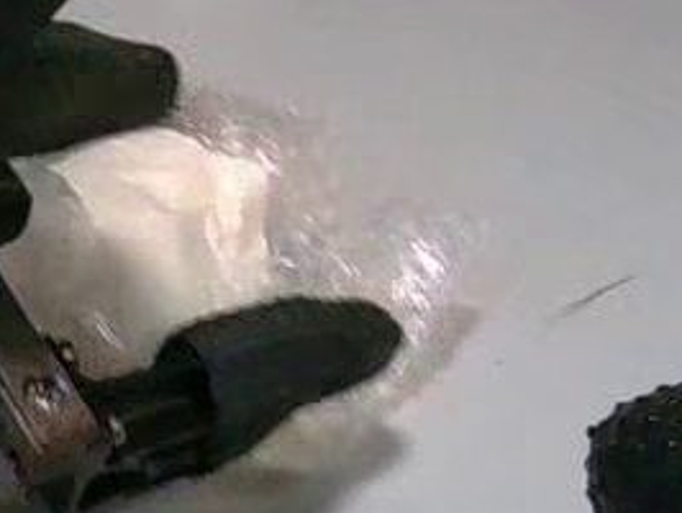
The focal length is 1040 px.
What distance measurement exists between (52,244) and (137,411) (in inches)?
1.43

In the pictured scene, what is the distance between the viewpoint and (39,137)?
182 millimetres

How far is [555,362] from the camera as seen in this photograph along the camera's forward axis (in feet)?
0.757

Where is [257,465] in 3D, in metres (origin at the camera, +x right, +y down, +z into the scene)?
(-0.016, 0.041, 0.198)

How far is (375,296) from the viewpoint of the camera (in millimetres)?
214

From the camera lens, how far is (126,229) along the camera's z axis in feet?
0.579

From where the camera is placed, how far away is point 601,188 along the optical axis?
0.983ft

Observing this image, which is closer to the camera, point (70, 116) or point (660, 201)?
point (70, 116)

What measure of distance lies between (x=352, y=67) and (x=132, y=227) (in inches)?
7.84

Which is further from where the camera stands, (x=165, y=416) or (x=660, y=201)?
(x=660, y=201)

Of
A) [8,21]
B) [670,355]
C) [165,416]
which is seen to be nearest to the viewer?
[8,21]

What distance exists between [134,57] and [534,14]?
9.77 inches

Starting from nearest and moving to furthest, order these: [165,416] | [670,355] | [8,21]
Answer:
1. [8,21]
2. [165,416]
3. [670,355]

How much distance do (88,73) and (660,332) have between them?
0.139 m

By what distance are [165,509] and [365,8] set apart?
27.2 cm

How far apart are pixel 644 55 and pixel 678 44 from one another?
1.8 centimetres

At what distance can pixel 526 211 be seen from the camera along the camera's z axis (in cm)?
28.6

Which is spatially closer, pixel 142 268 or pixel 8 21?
pixel 8 21

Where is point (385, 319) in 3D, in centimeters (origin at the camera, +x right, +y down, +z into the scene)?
(0.7, 1.2, 18.9)

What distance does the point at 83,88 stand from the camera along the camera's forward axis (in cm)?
18.8

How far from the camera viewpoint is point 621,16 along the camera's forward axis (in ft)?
1.362

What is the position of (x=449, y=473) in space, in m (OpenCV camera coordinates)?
(0.020, 0.042, 0.201)

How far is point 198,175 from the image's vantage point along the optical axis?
0.197 m
